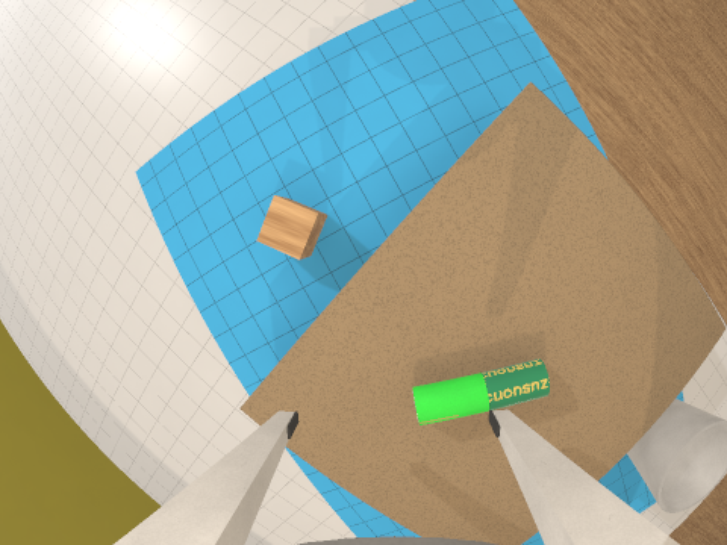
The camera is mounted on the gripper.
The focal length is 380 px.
Q: Tell me the distance between the camera and the cube at (291, 227). [cm] A rough figure will do. Use a full sentence.
A: In camera coordinates, the cube at (291, 227) has a depth of 24 cm.
Q: is the camera less than 9.7 cm away from the box at (494, 302)
Yes or no?
A: No
Q: Looking at this photo, what's the depth of the cup at (694, 460) (cm)? A rough figure will do. Use a full sentence.
A: Judging by eye, the cup at (694, 460) is 20 cm from the camera.
Q: From the camera, how far is the spot at pixel (726, 244) (cm)? A rough figure will do. Use a full sentence.
A: Along the camera's viewing axis, the spot at pixel (726, 244) is 98 cm out.
Q: In the actual world, the box at (494, 302) is how far from the cup at (694, 460) (cm)? A rough figure will do. Use a full sentence.
A: The distance from the box at (494, 302) to the cup at (694, 460) is 25 cm.
Q: How far from the camera would you say the battery at (480, 392) is (cm)? A rough figure will do. Use a full sentence.
A: Looking through the camera, the battery at (480, 392) is about 17 cm away.
Q: How far away does the spot at pixel (496, 288) sit from the point where this was shot (cm)? A rough figure will do. Use a full sentence.
A: From the viewpoint of this photo, the spot at pixel (496, 288) is 19 cm away.
